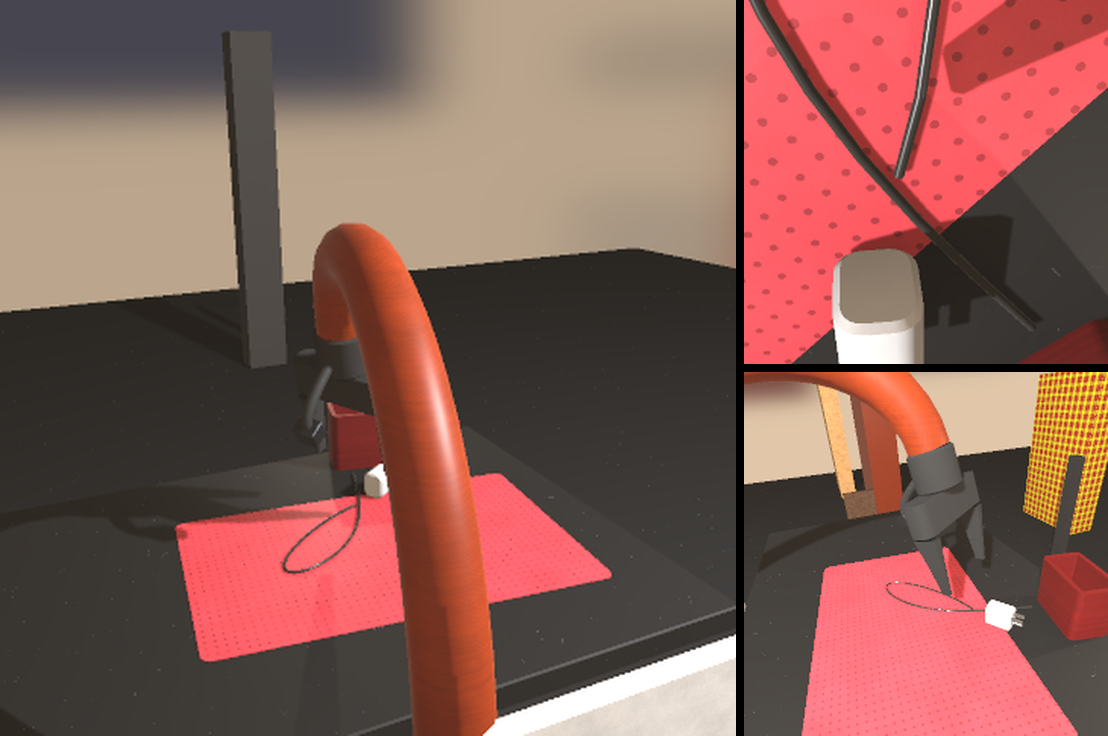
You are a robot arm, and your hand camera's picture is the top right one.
Need the camera-distance difference: the spot at pixel column 897, row 251 minus the spot at pixel column 1004, row 3.
[1] 7.3 centimeters [2] 4.8 centimeters [3] 3.2 centimeters [4] 10.9 centimeters
[2]
How far is the charger at column 878, row 324 from where the picture was taken?
[1] 34.0 centimeters [2] 133.7 centimeters [3] 67.4 centimeters [4] 17.1 centimeters
[4]
In this picture, how far from the camera is the spot at pixel column 962, row 39?
[1] 15.2 centimeters [2] 8.3 centimeters
[1]
So how far away from us is the spot at pixel column 1029, row 119 in this picture?
[1] 10.4 centimeters [2] 17.2 centimeters
[2]
In the actual world, the charger at column 878, row 324 is how far from the spot at pixel column 962, row 39?
[1] 5.9 centimeters [2] 21.5 centimeters [3] 13.9 centimeters [4] 9.1 centimeters
[4]
The spot at pixel column 869, row 259 — depth?
[1] 19.2 centimeters [2] 33.2 centimeters [3] 11.1 centimeters
[1]
